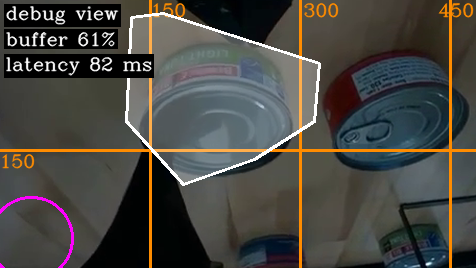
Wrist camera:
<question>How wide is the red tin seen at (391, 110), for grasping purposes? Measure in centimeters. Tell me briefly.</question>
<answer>roughly 7.7cm</answer>
